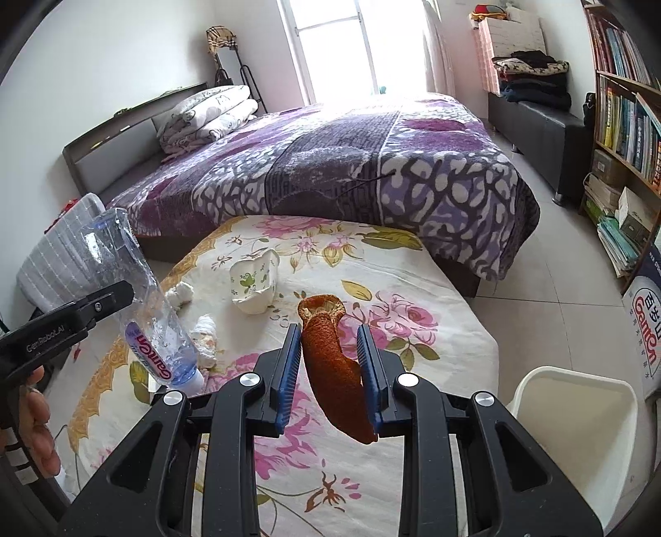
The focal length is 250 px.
Q: What is the distance between the camera and the orange peel at column 335, row 368? Measure in millimetres. Roughly is fine. Say it as you would aloud.
A: One hundred millimetres
Q: Estimate the distance between the camera and the surface at column 309, row 293. Measure in millimetres. Roughly is fine. Say it as you would aloud.
A: Three hundred fifty-three millimetres
Q: Which is closest to the camera between the surface at column 162, row 363 and the surface at column 517, row 281?
A: The surface at column 162, row 363
Q: Tell me whether the surface at column 526, row 407 is closer to the camera than the surface at column 179, row 142.
A: Yes
Q: what depth is the surface at column 325, row 476 at
Measure in millimetres. Roughly is fine. Say it as you would aloud.
A: One hundred eighty-two millimetres
Q: Compute the depth of the surface at column 409, row 302 in camera coordinates. Measure in millimetres. Roughly is fine. Say it as you would aloud.
A: Three hundred twenty-two millimetres
